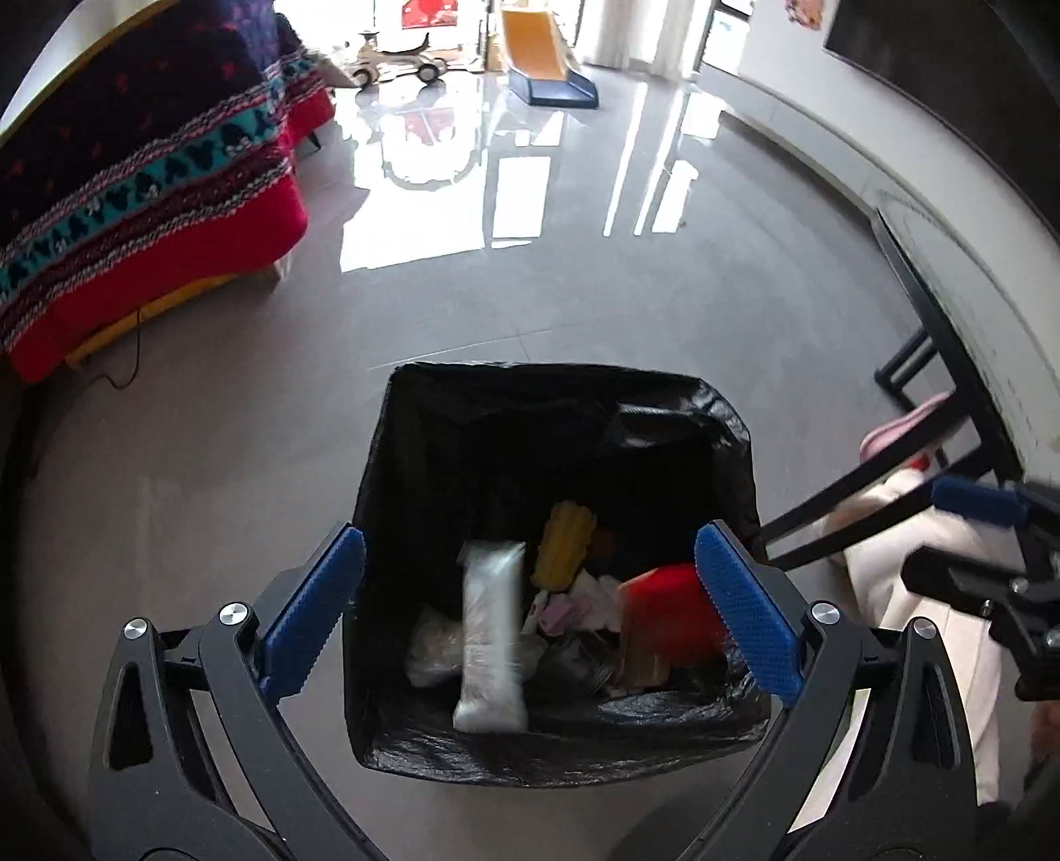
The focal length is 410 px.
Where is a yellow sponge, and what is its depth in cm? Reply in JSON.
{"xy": [568, 530], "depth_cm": 45.5}
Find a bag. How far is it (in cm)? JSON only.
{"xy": [476, 450], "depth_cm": 40.7}
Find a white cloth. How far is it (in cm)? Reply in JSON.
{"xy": [870, 578], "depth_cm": 33.1}
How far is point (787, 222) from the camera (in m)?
1.120
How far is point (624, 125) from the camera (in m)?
1.414
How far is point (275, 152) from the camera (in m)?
0.489
